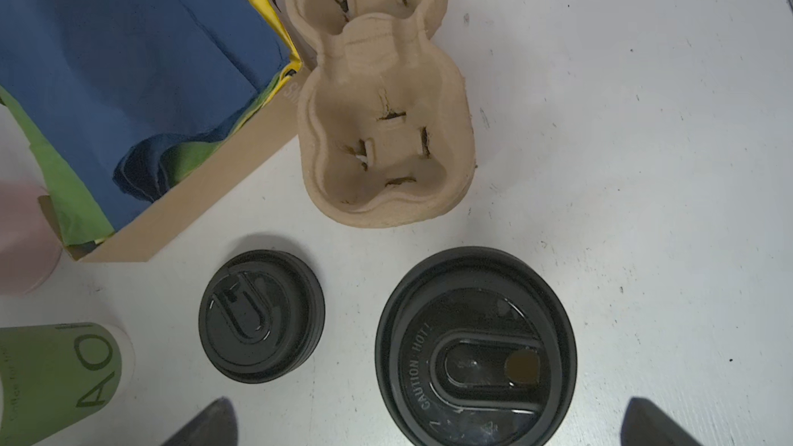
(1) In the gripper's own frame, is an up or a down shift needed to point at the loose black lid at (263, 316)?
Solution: down
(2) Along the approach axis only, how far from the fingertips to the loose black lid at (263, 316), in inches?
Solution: 5.6 inches
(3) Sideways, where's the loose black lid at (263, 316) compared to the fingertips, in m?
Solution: left by 0.101 meters
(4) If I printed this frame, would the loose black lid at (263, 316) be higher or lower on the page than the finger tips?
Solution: higher
